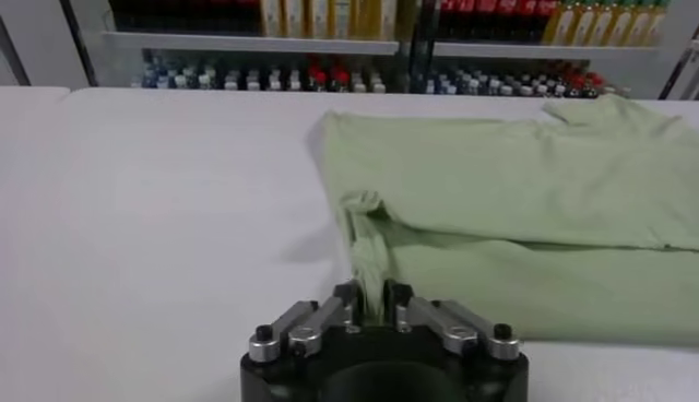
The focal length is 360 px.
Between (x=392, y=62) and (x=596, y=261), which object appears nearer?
(x=596, y=261)

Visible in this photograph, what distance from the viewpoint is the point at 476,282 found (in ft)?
0.886

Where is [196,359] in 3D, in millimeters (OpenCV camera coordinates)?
(-88, 89, 200)

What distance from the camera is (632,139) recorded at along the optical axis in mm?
472

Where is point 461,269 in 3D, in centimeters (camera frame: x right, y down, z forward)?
(8.4, 5.1, 27.4)

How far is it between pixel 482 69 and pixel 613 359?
4.747 ft

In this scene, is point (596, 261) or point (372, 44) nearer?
point (596, 261)

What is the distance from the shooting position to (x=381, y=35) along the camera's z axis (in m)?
1.154

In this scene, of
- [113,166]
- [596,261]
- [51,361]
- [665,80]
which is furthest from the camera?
[665,80]

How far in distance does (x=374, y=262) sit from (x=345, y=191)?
0.088 metres

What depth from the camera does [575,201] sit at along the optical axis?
0.351 meters

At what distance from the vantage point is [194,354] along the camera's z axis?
0.665ft

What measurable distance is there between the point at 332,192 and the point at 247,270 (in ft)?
0.367

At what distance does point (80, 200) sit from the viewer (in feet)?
0.982

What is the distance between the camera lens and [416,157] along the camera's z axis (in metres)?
0.396

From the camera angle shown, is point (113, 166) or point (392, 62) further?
point (392, 62)

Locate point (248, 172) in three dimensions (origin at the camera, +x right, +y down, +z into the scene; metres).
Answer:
(-0.102, -0.030, 0.352)

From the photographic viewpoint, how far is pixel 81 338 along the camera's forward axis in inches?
8.07

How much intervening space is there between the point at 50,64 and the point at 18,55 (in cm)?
11.9

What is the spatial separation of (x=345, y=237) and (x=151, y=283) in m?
0.141

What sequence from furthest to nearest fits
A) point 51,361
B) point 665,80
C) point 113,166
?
point 665,80
point 113,166
point 51,361

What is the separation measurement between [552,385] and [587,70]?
1.653 m

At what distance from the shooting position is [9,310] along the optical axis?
21.5 centimetres
